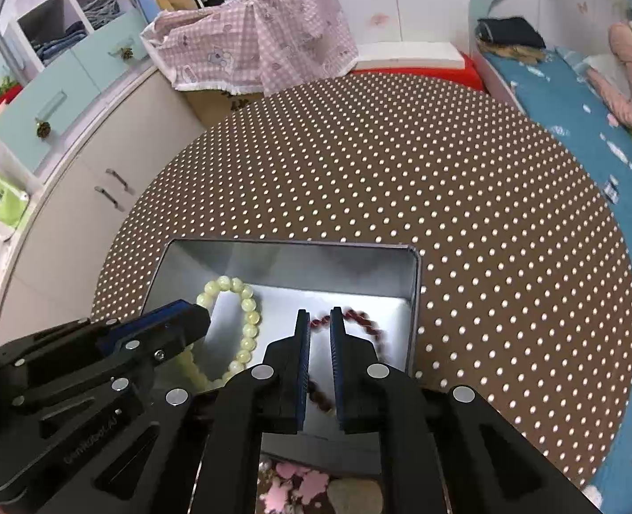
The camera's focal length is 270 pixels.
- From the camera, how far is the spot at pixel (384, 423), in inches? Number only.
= 2.4
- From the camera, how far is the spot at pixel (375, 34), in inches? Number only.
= 42.9
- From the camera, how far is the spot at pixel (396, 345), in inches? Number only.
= 6.1
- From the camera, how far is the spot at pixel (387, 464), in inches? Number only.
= 1.9
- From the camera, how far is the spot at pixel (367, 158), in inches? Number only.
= 9.4
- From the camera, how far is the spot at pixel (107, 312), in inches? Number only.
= 9.4
